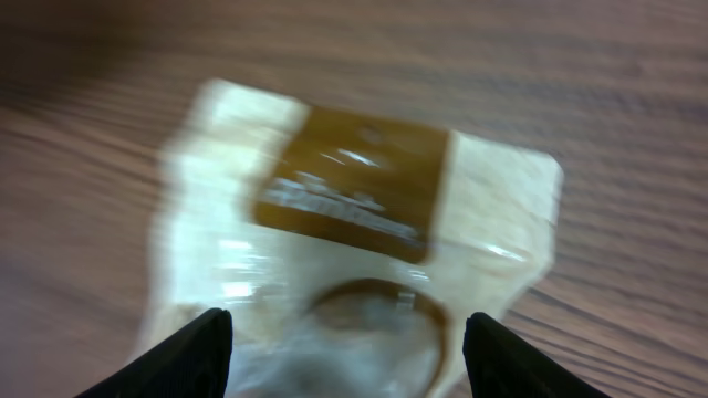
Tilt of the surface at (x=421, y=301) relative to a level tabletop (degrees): 1 degree
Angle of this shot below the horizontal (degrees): 81 degrees
